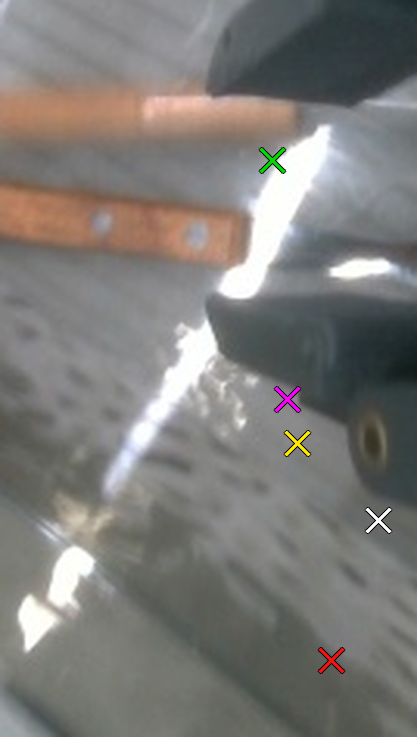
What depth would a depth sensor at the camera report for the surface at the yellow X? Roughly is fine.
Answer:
18cm
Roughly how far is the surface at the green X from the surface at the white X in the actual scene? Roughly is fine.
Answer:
9cm
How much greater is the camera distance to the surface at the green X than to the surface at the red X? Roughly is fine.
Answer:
4cm
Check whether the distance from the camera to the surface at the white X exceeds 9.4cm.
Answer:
yep
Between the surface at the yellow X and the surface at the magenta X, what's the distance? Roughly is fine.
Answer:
1cm
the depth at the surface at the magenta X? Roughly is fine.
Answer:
18cm
